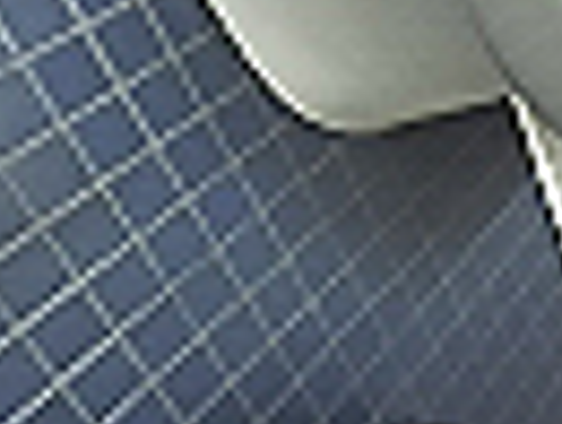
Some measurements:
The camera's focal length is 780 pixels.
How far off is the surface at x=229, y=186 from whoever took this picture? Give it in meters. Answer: About 0.661 m from the camera.
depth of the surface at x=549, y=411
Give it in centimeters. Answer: I'd estimate 94.4 cm.
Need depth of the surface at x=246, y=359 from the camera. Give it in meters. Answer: 0.679 m, roughly.
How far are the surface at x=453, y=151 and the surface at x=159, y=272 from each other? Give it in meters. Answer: Estimated: 0.354 m.
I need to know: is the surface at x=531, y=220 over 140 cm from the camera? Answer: No
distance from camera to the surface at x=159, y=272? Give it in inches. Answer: Maybe 24.8 in.
